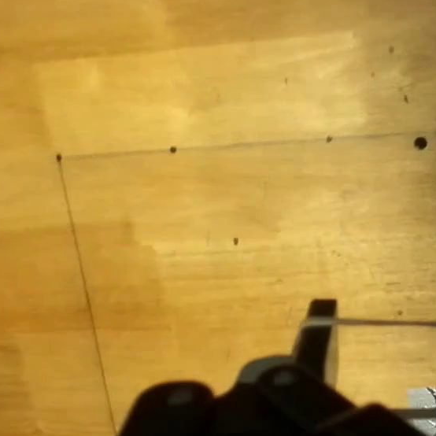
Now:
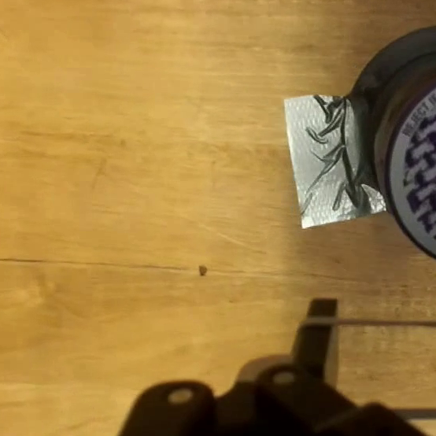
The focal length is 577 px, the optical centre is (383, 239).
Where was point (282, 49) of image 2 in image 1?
[404, 361]
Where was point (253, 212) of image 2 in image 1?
out of view
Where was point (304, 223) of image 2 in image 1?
out of view
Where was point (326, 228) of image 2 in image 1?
out of view
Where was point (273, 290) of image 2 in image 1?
out of view
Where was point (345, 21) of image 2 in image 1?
out of view
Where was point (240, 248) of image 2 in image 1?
out of view
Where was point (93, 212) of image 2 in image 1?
out of view
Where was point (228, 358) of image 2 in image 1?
out of view
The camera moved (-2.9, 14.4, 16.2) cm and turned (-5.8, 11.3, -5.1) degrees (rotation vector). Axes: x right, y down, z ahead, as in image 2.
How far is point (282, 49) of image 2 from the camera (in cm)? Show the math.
In image 1: (404, 361)
Lens distortion: small
Without the rotation = (404, 361) rotated by (5.8, -11.3, 5.1) degrees = (282, 299)
Parallax in y = 299 − 49 = 250 px
Pixels from centre = 299 − 239 = 60 px
Depth = (focal length × move down − pixels from centre × move ahead) ÷ parallax = (577 × 14.4 − 60 × 16.2) ÷ 250 = (8308.8 − 972) ÷ 250 = 7336.8 ÷ 250 = 29.3 cm
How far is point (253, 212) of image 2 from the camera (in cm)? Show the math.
In image 1: out of view, so can't triangulate
Depth ≈ 32.1 cm
